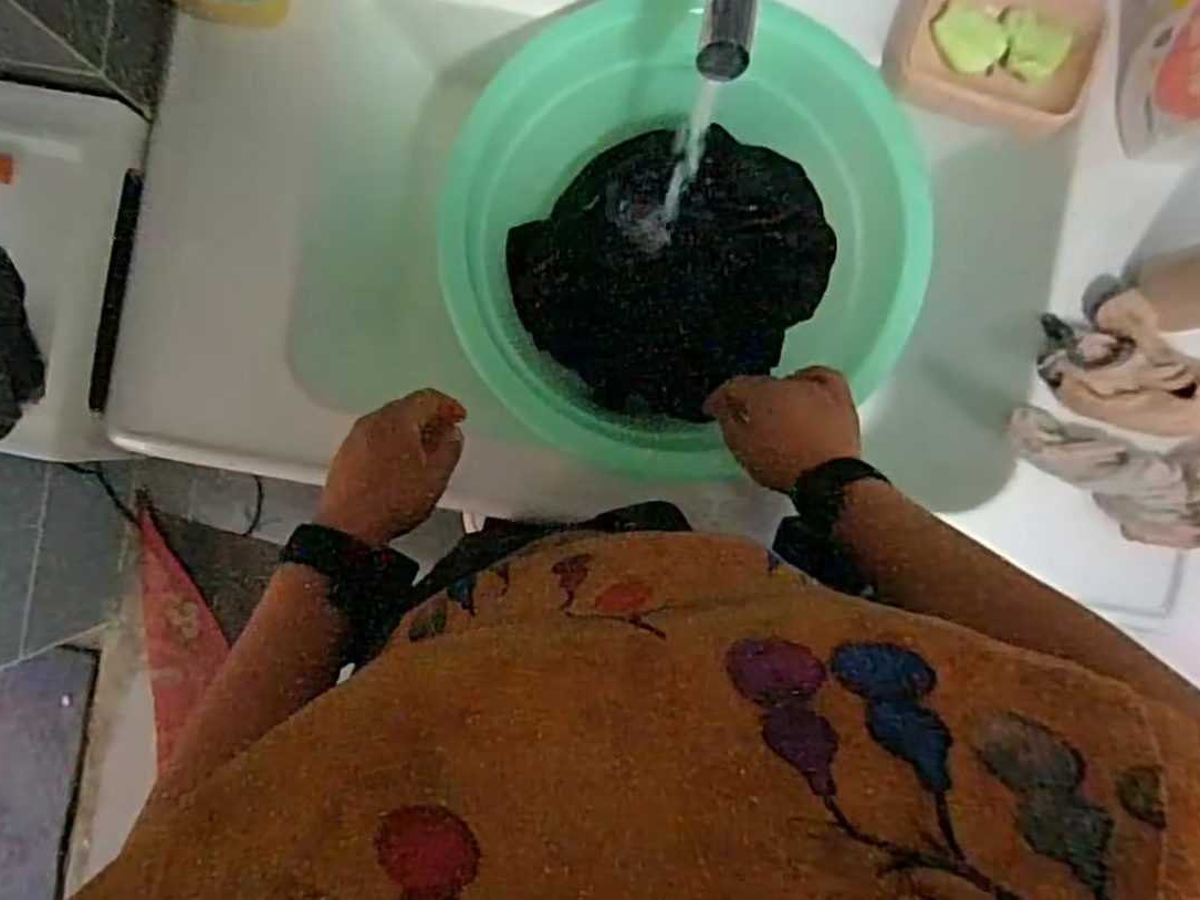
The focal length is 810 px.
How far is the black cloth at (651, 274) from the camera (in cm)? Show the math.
Endpoints: (562, 368), (797, 162)
Actual size ~ 25.1 cm
Apparent size = sqrt((797 - 562)**2 + (368 - 162)**2) = 313 px
Distance from the camera = focal length * actual size / apparent size = 810 * 25.1 / 313 = 65.0 cm
